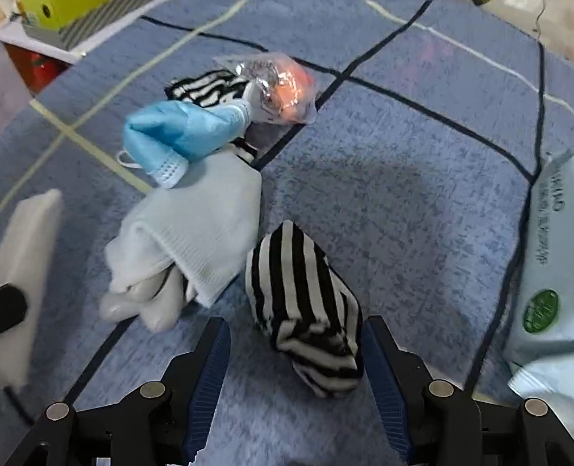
(1) The rolled black-and-white striped sock at (305,304) — depth, in centimetres?
Solution: Roughly 13.3 cm from the viewpoint.
(2) Estimate depth: the spot at pixel (369,237). Measure in centimetres.
Solution: Its depth is about 17.4 cm.
(3) Give me the range from the camera to the spot at pixel (55,147). Measure in centimetres.
Solution: It's roughly 21.6 cm from the lens.
(4) please estimate depth for the spot at pixel (290,373)
Measure in centimetres.
Solution: Its depth is about 14.3 cm.
(5) Please report the distance between the lens and the spot at pixel (518,166). Measure in centimetres.
Solution: Roughly 19.6 cm.
(6) Say the depth of the spot at pixel (166,455). Measure in centimetres.
Solution: 6.3 cm from the camera.
(7) distance camera the spot at pixel (227,306)
Measure in centimetres.
Solution: It's about 15.7 cm away.
